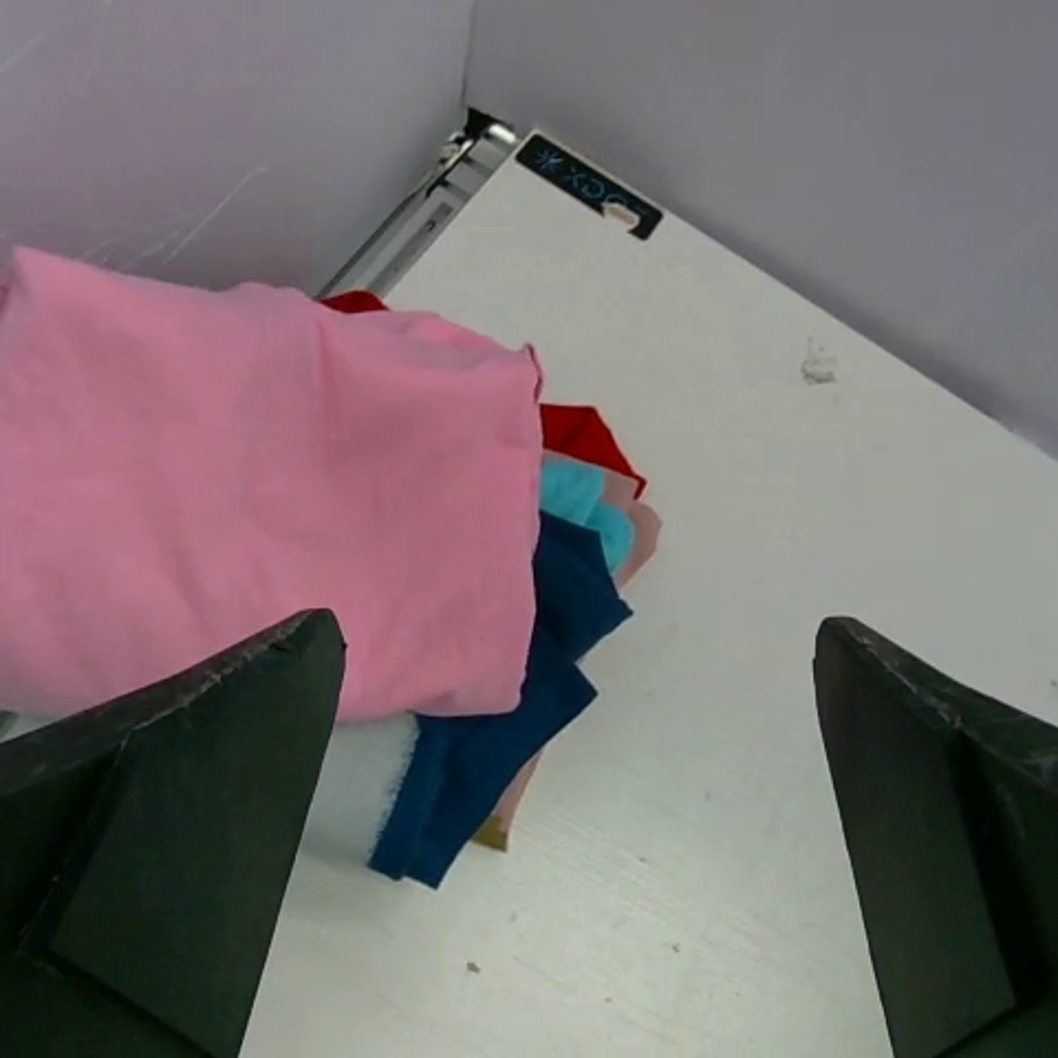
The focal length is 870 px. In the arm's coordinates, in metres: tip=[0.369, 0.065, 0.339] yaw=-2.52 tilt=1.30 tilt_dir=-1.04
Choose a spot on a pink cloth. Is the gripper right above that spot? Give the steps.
Pink cloth: pixel (164, 486)
Spot straight below the gripper: (434, 793)
Offset right in the image ≈ -0.106 m
Offset up in the image ≈ 0.084 m
Image right, in the arm's axes = (cos(yaw), sin(yaw)) = (cos(-2.52), sin(-2.52)) = (-0.813, -0.582)
Image up, in the arm's axes = (-sin(yaw), cos(yaw)) = (0.582, -0.813)
Move = offset right * image right + offset up * image up = -0.106 * (-0.813, -0.582) + 0.084 * (0.582, -0.813) = (0.135, -0.007) m
Goal = tip + move = (0.369, 0.065) + (0.135, -0.007) = (0.504, 0.058) m
Distance to move = sqrt(0.135^2 + (-0.007)^2) = 0.135 m
Lined up (within 0.02 m)? 0.135 >= 0.02, so no
